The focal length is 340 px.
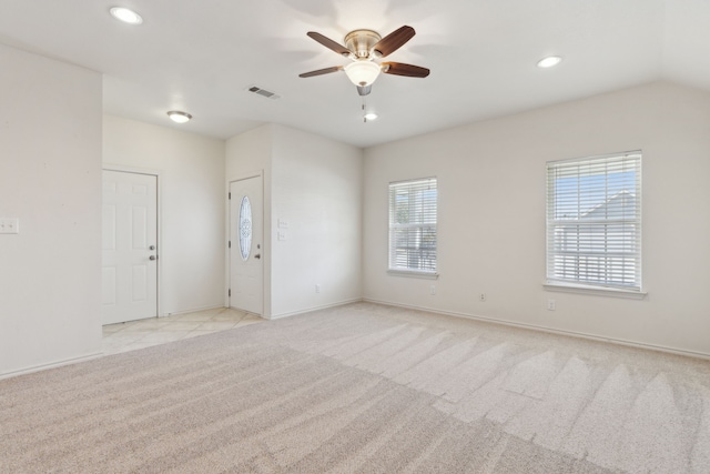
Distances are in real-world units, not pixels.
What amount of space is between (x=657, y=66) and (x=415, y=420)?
3.76 m

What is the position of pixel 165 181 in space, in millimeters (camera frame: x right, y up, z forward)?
(-2742, 804, 4902)

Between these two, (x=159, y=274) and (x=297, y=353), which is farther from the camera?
(x=159, y=274)

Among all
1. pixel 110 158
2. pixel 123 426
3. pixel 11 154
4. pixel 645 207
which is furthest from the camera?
pixel 110 158

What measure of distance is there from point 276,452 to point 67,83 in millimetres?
3600

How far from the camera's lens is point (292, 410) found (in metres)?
2.29

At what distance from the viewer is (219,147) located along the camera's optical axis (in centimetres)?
552

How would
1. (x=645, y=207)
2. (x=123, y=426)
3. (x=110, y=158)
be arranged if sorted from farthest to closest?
(x=110, y=158), (x=645, y=207), (x=123, y=426)

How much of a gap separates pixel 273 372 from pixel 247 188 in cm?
308

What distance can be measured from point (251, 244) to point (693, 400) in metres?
4.94

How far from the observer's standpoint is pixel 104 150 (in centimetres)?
436

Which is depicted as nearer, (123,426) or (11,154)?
(123,426)

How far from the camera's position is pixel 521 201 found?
14.2ft

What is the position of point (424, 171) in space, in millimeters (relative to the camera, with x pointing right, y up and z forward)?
(1080, 1020, 5270)

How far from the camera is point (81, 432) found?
79.5 inches

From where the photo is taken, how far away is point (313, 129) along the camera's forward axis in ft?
16.6

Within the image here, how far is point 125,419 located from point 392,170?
4.70m

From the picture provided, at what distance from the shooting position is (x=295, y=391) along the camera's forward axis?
8.43 feet

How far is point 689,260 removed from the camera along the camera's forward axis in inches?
130

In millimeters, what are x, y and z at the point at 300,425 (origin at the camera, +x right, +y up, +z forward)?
(-341, -1171, 2100)

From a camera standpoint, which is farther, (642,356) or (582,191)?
(582,191)

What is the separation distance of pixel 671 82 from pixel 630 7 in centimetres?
165

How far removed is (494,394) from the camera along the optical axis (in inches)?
99.5
